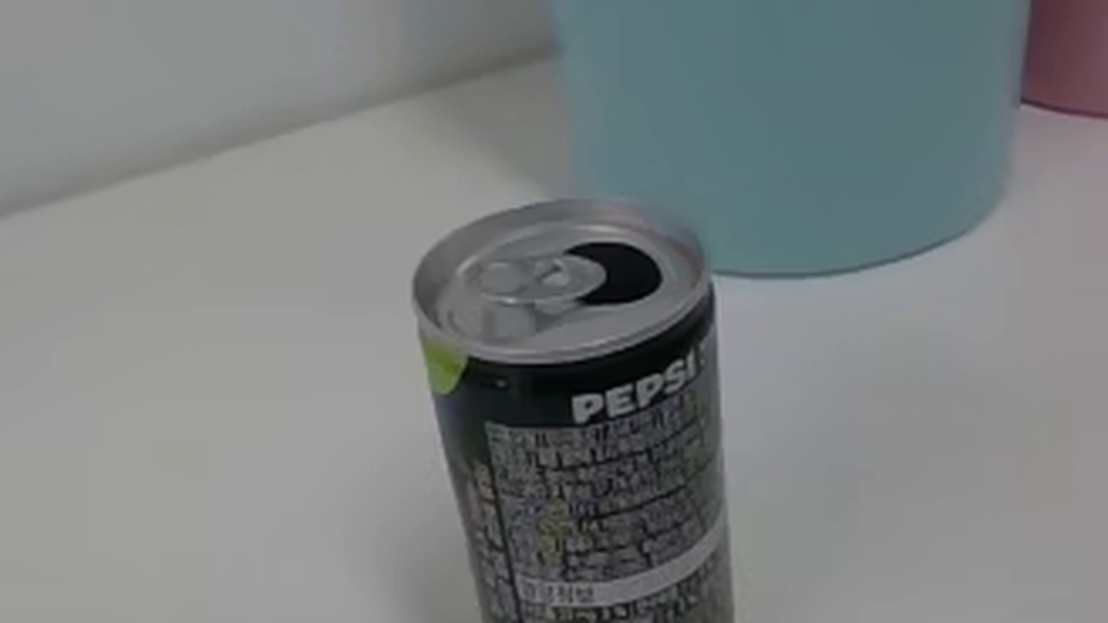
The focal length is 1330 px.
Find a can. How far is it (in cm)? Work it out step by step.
Position in the image: (584, 500)
Edges: (458, 508), (721, 451)
Span in pixels = √((721 − 458)² + (508 − 451)²) = 269 px
Real span ≈ 4.9 cm
Depth = focal length × real span / span in pixels = 1330 × 4.9 / 269 = 24.2 cm
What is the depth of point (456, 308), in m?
0.23
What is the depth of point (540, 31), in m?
0.57
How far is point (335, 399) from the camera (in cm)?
39.2
